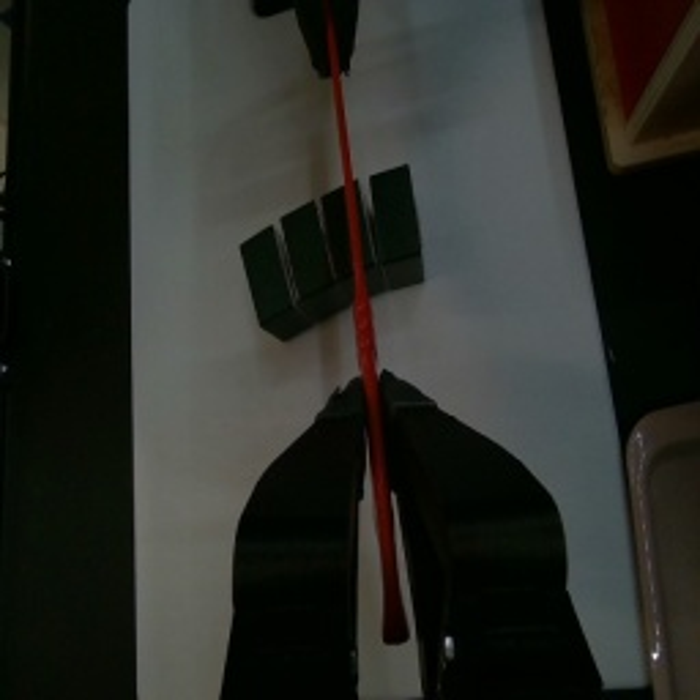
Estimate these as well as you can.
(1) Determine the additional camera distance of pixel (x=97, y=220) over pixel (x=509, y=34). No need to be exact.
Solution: 5 cm
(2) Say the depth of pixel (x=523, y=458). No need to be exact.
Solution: 22 cm
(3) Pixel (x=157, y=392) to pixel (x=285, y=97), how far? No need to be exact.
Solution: 16 cm
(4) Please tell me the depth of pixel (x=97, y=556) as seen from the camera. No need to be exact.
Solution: 26 cm
